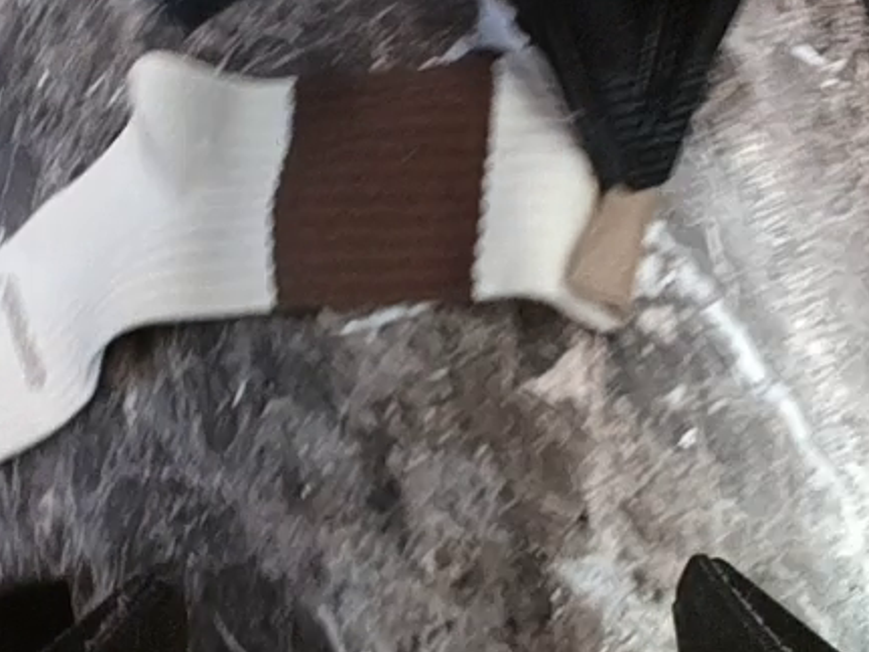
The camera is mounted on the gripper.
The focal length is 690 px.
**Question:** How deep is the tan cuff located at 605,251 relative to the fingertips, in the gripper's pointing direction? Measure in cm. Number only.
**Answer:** 8.8

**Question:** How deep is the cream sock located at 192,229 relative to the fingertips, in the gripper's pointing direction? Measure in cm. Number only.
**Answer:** 13.1

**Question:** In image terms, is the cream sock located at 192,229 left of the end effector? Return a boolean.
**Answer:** true

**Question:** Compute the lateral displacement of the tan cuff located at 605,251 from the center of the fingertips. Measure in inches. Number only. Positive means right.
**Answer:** 1.7

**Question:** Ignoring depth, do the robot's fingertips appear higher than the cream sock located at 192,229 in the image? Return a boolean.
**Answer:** false

